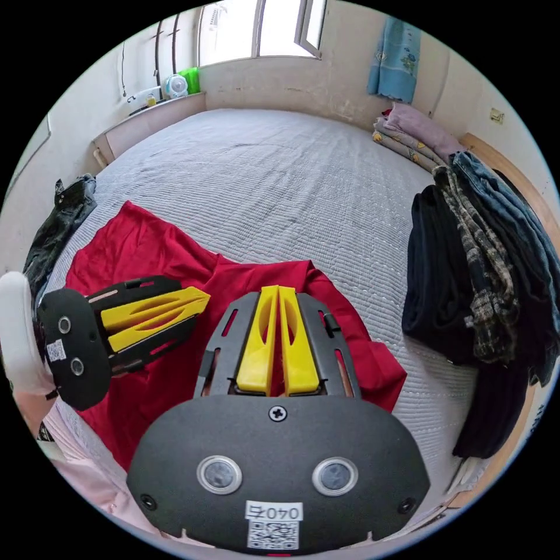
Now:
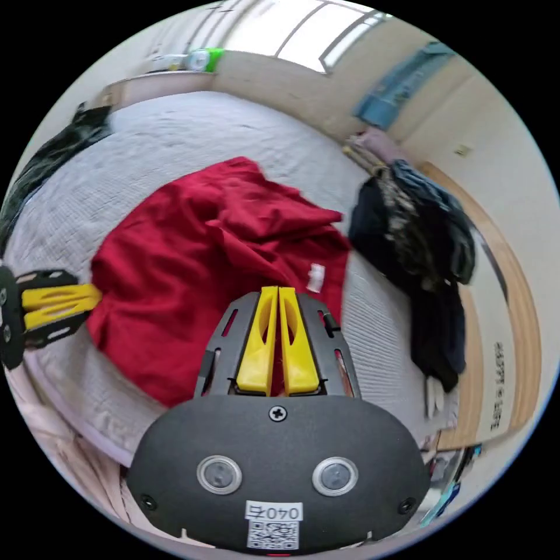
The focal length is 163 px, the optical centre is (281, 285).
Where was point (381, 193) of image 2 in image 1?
[456, 224]
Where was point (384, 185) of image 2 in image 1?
[455, 201]
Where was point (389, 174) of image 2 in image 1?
[456, 181]
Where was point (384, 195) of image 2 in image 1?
[462, 230]
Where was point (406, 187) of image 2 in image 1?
[497, 219]
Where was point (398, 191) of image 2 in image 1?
[484, 226]
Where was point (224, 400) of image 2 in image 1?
on the gripper
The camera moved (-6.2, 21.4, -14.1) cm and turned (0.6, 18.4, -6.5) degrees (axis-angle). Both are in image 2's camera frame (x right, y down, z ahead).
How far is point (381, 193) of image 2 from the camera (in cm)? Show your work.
Same point in image 1: (456, 224)
Lens distortion: too large to triangulate
Estimated depth ≈ 40.6 cm
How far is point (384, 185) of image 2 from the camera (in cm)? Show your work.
Same point in image 1: (455, 201)
Lens distortion: too large to triangulate
Estimated depth ≈ 41.6 cm
